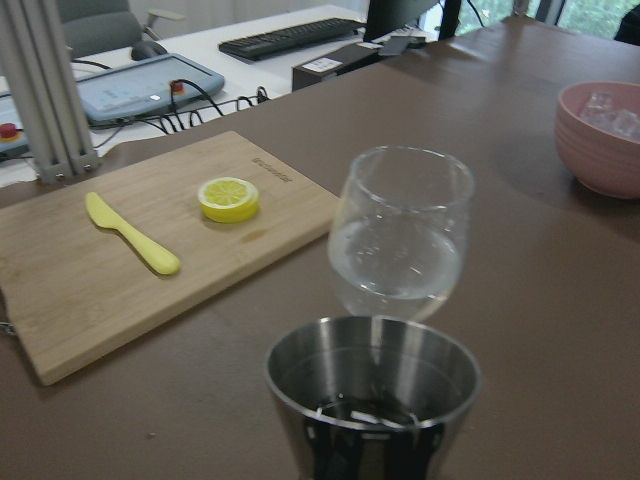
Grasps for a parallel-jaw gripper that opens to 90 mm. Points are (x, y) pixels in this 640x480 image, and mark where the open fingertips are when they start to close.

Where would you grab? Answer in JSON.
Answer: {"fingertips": [[189, 208], [267, 201]]}

